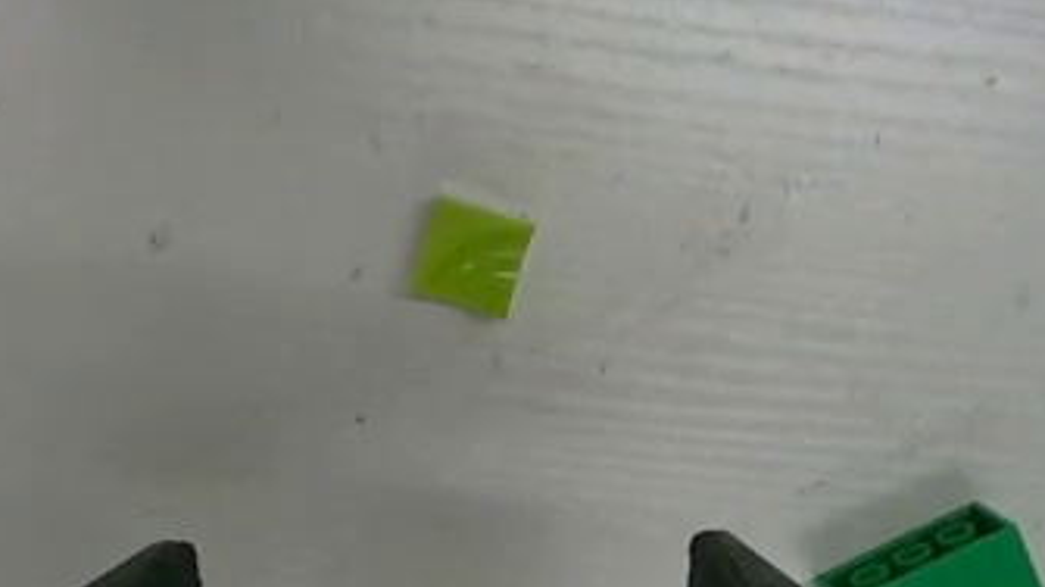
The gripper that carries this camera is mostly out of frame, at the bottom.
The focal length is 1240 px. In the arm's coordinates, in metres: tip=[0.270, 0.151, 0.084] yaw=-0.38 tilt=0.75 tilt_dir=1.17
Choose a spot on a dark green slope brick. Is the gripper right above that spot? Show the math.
Dark green slope brick: pixel (937, 579)
Spot straight below the gripper: (448, 470)
Error right in the image: about 0.080 m
Error up in the image: about -0.017 m
Image right, in the arm's axes = (cos(yaw), sin(yaw)) = (cos(-0.38), sin(-0.38)) = (0.929, -0.371)
Image up, in the arm's axes = (-sin(yaw), cos(yaw)) = (0.371, 0.929)
Move = error right * image right + error up * image up = 0.080 * (0.929, -0.371) + (-0.017) * (0.371, 0.929) = (0.068, -0.045) m
Goal = tip + move = (0.270, 0.151) + (0.068, -0.045) = (0.338, 0.106) m
Length of the move = sqrt(0.068^2 + (-0.045)^2) = 0.082 m
Lined up (within 0.02 m)? 0.082 >= 0.02, so no
